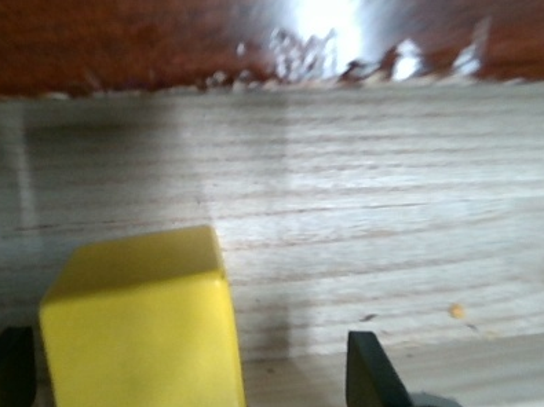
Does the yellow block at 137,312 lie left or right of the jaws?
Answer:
left
